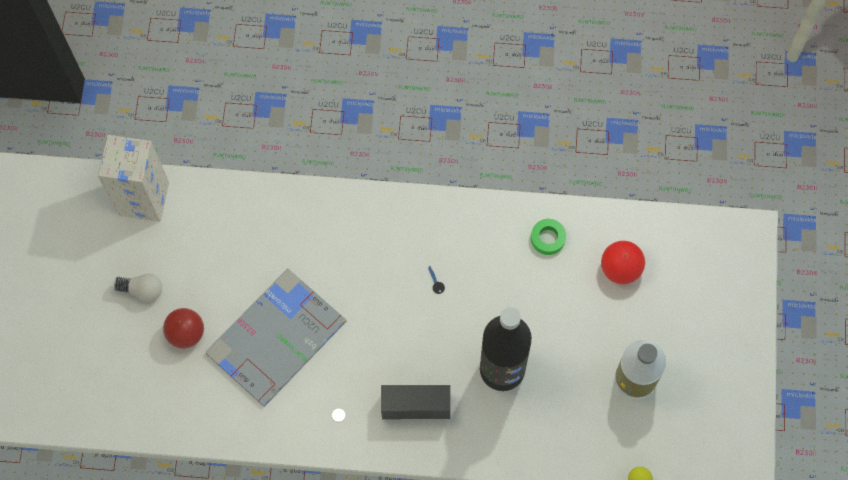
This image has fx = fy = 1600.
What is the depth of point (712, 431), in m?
2.619
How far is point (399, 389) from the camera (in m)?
2.585
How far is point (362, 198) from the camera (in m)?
2.760
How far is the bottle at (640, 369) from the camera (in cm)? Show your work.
Real size ≈ 6.7 cm
Endpoints: (621, 360), (659, 379)
Size in pixels = √((659 − 621)² + (379 − 360)²) = 42 px
Distance = focal length × real size ÷ size in pixels = 1600 × 6.7 ÷ 42 = 255.2 cm
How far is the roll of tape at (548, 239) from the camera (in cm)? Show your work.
Real size ≈ 6.1 cm
Endpoints: (548, 219), (548, 254)
Size in pixels = 254 − 219 = 35 px
Distance = focal length × real size ÷ size in pixels = 1600 × 6.1 ÷ 35 = 278.9 cm
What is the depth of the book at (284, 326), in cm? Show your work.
Real size ≈ 19.7 cm
Endpoints: (234, 379), (316, 294)
Size in pixels = √((316 − 234)² + (379 − 294)²) = 118 px
Distance = focal length × real size ÷ size in pixels = 1600 × 19.7 ÷ 118 = 267.1 cm
